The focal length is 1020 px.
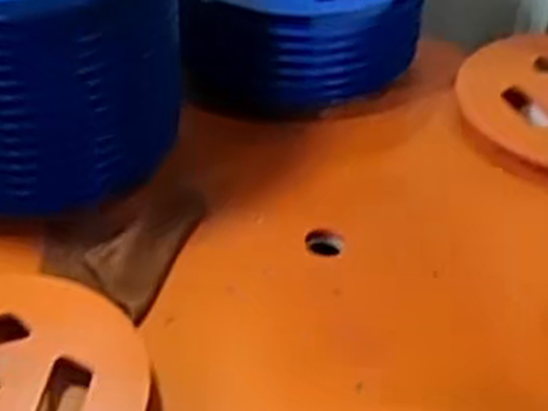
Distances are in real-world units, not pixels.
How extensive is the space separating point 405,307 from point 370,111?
34.2 cm

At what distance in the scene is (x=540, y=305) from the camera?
1.046 metres

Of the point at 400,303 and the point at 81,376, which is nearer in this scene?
the point at 81,376

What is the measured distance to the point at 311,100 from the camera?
1266 mm

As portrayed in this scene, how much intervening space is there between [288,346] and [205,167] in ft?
0.770

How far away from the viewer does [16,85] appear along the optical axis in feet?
3.250

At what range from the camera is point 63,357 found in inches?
36.84

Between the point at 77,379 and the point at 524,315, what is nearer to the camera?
the point at 77,379

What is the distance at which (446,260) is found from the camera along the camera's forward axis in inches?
42.79

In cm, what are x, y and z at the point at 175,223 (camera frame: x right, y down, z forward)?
(-10.6, 1.9, 109.2)

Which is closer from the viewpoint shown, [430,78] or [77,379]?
[77,379]

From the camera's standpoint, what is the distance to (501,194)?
1.169 meters

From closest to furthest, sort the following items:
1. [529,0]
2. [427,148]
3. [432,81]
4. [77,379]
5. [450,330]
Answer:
1. [77,379]
2. [450,330]
3. [427,148]
4. [432,81]
5. [529,0]

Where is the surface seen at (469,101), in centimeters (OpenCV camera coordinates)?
(23.4, -12.4, 124.3)

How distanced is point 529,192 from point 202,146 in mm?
376

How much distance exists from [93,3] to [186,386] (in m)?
0.370

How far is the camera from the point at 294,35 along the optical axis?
119.5cm

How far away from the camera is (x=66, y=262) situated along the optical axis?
3.410 feet

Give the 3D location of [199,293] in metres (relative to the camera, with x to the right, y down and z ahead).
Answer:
(-0.076, 0.090, 1.040)

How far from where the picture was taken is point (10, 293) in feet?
3.255

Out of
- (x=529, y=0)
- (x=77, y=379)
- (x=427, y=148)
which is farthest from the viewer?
(x=529, y=0)

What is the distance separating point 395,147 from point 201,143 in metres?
0.243

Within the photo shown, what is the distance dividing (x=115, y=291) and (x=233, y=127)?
0.258m
